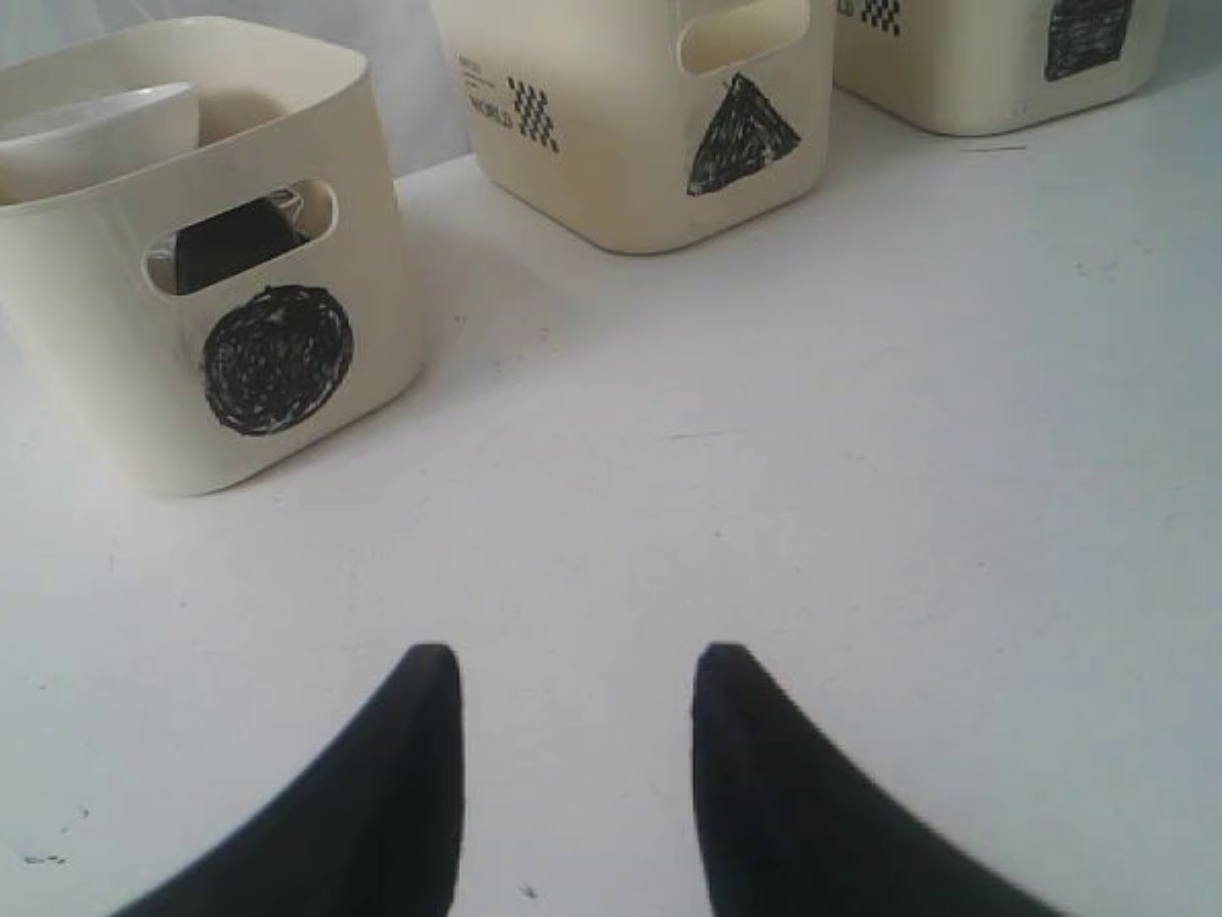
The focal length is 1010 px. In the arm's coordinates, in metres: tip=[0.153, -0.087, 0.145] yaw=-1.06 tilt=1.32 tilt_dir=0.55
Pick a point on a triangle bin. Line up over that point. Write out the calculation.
Triangle bin: pixel (630, 111)
Spot straight below the gripper: below the image
Offset right in the image ≈ 0.022 m
Offset up in the image ≈ 0.411 m
Image right, in the arm's axes = (cos(yaw), sin(yaw)) = (cos(-1.06), sin(-1.06)) = (0.489, -0.872)
Image up, in the arm's axes = (-sin(yaw), cos(yaw)) = (0.872, 0.489)
Move = offset right × image right + offset up × image up = 0.022 × (0.489, -0.872) + 0.411 × (0.872, 0.489) = (0.369, 0.182) m
Goal = tip + move = (0.153, -0.087) + (0.369, 0.182) = (0.522, 0.095) m
Length of the move = √(0.369² + 0.182²) = 0.411 m
Lined up before the move (within 0.02 m)? 0.411 ≥ 0.02, so no
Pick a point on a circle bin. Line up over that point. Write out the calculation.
Circle bin: pixel (179, 269)
Spot straight below the gripper: below the image
Offset right in the image ≈ -0.158 m
Offset up in the image ≈ 0.278 m
Image right, in the arm's axes = (cos(yaw), sin(yaw)) = (cos(-1.06), sin(-1.06)) = (0.489, -0.872)
Image up, in the arm's axes = (-sin(yaw), cos(yaw)) = (0.872, 0.489)
Move = offset right × image right + offset up × image up = -0.158 × (0.489, -0.872) + 0.278 × (0.872, 0.489) = (0.165, 0.274) m
Goal = tip + move = (0.153, -0.087) + (0.165, 0.274) = (0.318, 0.187) m
Length of the move = √(0.165² + 0.274²) = 0.320 m
Lined up before the move (within 0.02 m)? 0.320 ≥ 0.02, so no
